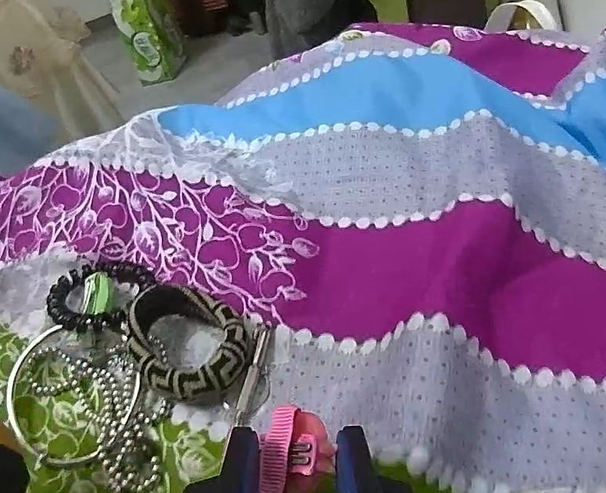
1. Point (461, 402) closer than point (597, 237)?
yes
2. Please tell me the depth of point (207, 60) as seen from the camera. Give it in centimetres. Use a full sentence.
The camera sees point (207, 60) at a depth of 145.6 cm.
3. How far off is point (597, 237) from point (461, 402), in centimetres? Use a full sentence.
Going straight from point (461, 402) to point (597, 237) covers 11.0 cm.
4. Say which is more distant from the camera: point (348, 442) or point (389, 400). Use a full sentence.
Seen from the camera, of point (348, 442) and point (389, 400) the further one is point (389, 400).
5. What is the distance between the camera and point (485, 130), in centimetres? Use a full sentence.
The depth at point (485, 130) is 21.1 cm.
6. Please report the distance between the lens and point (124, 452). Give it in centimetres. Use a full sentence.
The z-distance from the camera to point (124, 452) is 16.2 cm.
